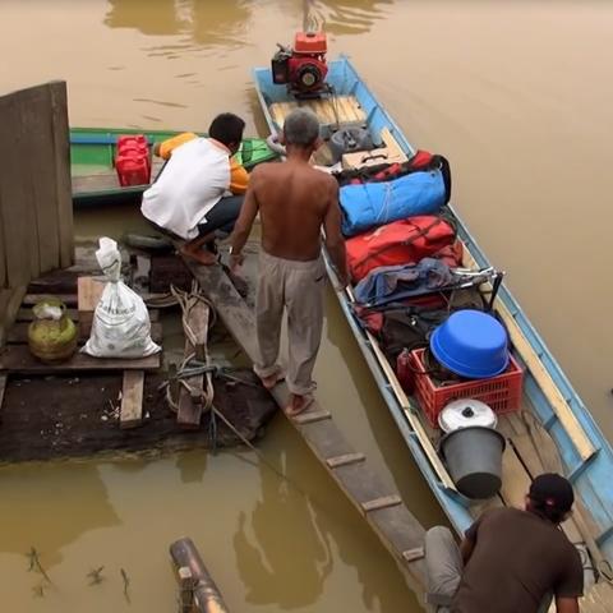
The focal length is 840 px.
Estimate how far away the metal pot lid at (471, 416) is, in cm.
556.2
